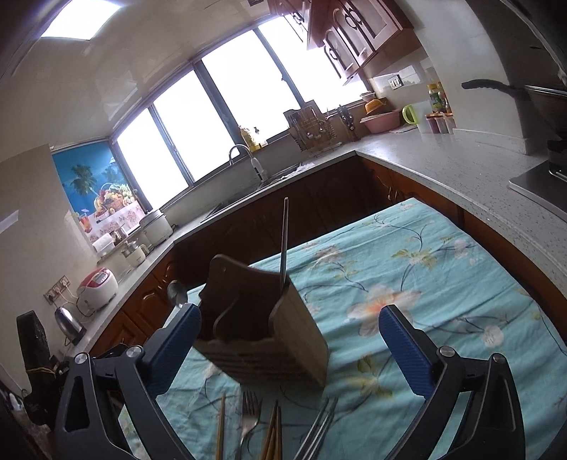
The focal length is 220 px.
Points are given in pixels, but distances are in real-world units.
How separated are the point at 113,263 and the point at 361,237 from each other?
1916mm

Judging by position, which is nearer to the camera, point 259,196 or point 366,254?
point 366,254

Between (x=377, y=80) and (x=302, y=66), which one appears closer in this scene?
(x=377, y=80)

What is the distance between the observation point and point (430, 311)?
0.216 metres

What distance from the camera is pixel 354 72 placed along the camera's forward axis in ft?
3.593

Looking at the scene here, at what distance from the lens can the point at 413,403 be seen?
5.27 inches

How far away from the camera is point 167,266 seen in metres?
1.474

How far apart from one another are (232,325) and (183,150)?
2369 millimetres

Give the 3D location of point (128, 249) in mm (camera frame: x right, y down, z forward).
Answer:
(-1323, 143, 1526)

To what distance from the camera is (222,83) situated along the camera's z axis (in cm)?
182.7

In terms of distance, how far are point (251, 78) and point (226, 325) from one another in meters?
2.315

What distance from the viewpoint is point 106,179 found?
1721mm

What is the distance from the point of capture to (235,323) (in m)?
0.211

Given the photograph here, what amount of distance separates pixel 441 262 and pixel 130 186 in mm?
2780

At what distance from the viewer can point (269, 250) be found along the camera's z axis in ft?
5.189

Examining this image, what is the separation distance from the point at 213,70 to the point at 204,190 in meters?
1.309

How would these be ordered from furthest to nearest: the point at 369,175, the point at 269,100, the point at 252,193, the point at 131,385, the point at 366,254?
the point at 269,100 → the point at 252,193 → the point at 369,175 → the point at 366,254 → the point at 131,385

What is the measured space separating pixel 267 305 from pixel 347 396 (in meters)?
0.142

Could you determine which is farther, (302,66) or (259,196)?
(302,66)

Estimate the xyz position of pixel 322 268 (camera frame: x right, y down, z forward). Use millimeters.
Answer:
(76, 74, 417)

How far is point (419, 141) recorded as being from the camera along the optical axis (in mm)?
719

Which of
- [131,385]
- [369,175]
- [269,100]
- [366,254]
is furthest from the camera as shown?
[269,100]

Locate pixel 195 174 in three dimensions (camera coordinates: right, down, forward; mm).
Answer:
(-957, -621, 2214)
